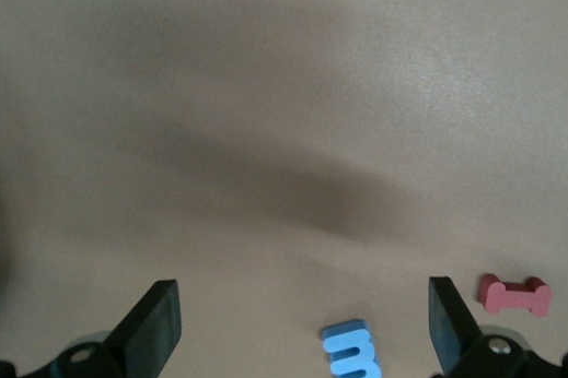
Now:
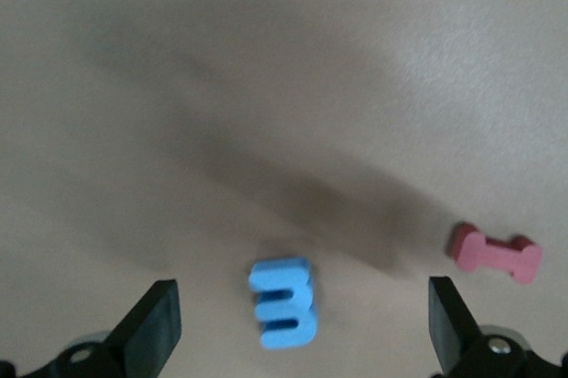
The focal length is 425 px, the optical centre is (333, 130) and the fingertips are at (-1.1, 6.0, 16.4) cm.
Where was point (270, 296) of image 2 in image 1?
[341, 354]
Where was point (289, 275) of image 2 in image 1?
[354, 336]
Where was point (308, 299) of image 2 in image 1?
[371, 353]
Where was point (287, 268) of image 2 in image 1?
[351, 330]
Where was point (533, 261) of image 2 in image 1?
[546, 298]
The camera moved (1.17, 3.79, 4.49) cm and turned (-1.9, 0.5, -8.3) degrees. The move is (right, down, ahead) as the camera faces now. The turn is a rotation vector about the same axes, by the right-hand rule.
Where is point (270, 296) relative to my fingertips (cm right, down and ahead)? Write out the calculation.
Match in image 1: (341, 354)
Lens distortion: small
With the camera's turn undone = (341, 354) rotated by (1.9, -0.5, 8.3) degrees = (306, 335)
Shift in y = 335 - 296 = 39 px
Pixels from centre = 335 - 130 = 205 px
Depth = (focal length · move down - pixels from centre · move ahead) / shift = (425 · 3.79 - 205 · 4.49) / 39 = (1610.75 - 920.45) / 39 = 690.3 / 39 = 17.7 cm
Right of the camera = (x - centre x) · depth / focal length = (270 - 333) · 17.7 / 425 = -2.6 cm
Down from the camera = (y - centre y) · depth / focal length = (296 - 130) · 17.7 / 425 = 6.9 cm
From the fingertips = (right, down, depth) - fingertips = (-2.6, 6.9, 17.7) - (-1.1, 6.0, 16.4) = (-1.5, 0.9, 1.3) cm
Would the fingertips close on that exact spot? maybe
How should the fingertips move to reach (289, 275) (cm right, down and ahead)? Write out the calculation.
Match in image 1: (354, 336)
Lens distortion: small
With the camera's turn undone = (354, 336) rotated by (1.9, -0.5, 8.3) degrees = (322, 319)
Shift in y = 319 - 275 = 44 px
Pixels from centre = 319 - 130 = 189 px
Depth = (focal length · move down - pixels from centre · move ahead) / shift = (425 · 3.79 - 189 · 4.49) / 44 = (1610.75 - 848.61) / 44 = 762.14 / 44 = 17.3 cm
Right of the camera = (x - centre x) · depth / focal length = (289 - 333) · 17.3 / 425 = -1.8 cm
Down from the camera = (y - centre y) · depth / focal length = (275 - 130) · 17.3 / 425 = 5.9 cm
From the fingertips = (right, down, depth) - fingertips = (-1.8, 5.9, 17.3) - (-1.1, 6.0, 16.4) = (-0.7, -0.1, 0.9) cm
Would the fingertips close on that exact spot? maybe
